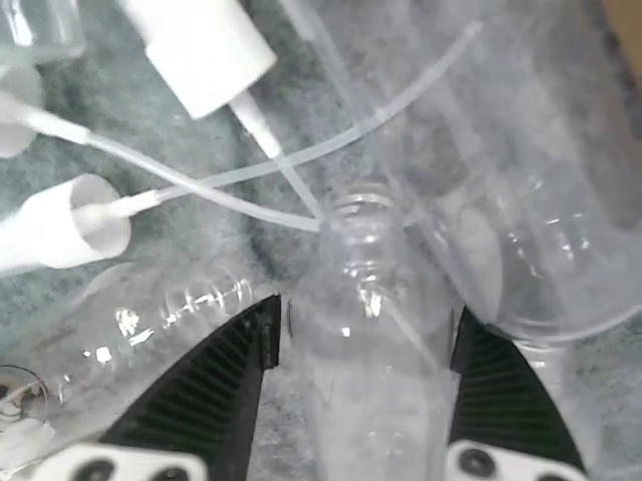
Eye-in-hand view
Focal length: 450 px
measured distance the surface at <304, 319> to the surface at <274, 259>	2.3 cm
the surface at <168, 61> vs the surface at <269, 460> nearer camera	the surface at <168, 61>
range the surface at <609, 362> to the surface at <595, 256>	4.2 cm
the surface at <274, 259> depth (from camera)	14.0 cm
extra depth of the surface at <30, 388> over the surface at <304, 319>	4.7 cm
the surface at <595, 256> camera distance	12.9 cm
